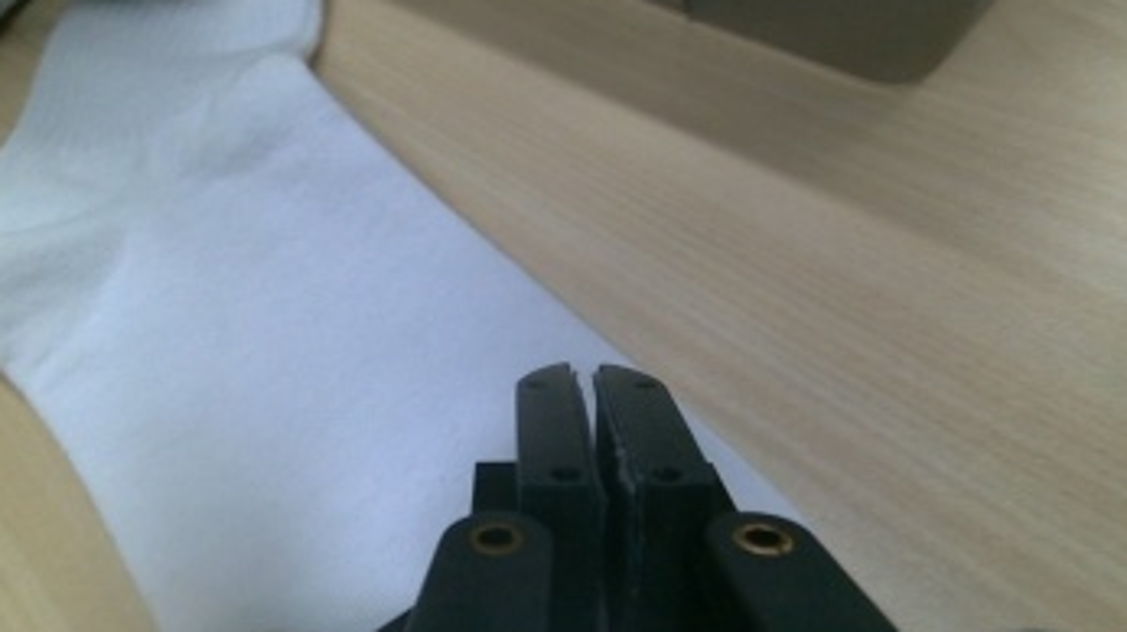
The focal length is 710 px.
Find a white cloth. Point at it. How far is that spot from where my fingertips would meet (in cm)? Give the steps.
Where the fingertips would meet: at (578, 421), depth ≈ 11.2 cm
White cloth: at (262, 330), depth ≈ 13.6 cm
Ahead = object depth - fingertip depth = 13.6 - 11.2 = 2.4 cm
Right of the fingertips ≈ -5.9 cm
Down from the fingertips ≈ -1.6 cm
Straight-line distance = √(ahead² + right² + down²) = √(2.4² + (-5.9)² + (-1.6)²) = 6.6 cm
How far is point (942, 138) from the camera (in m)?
0.144
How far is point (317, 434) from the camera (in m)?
0.124
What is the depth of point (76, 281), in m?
0.145
